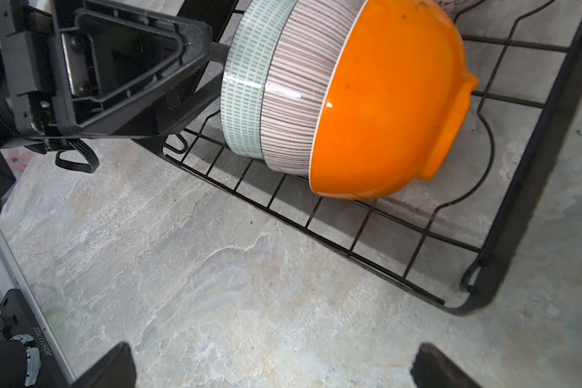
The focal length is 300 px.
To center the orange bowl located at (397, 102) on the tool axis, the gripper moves 5.5 centimeters to the right and 6.1 centimeters up.
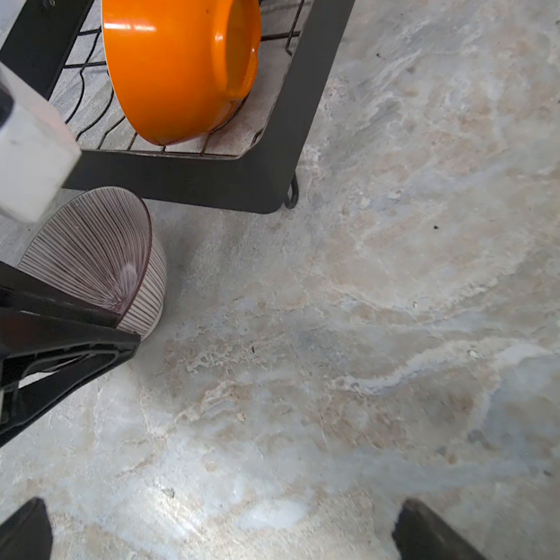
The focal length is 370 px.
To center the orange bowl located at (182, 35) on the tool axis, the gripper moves 2.6 centimeters to the left and 12.4 centimeters up.
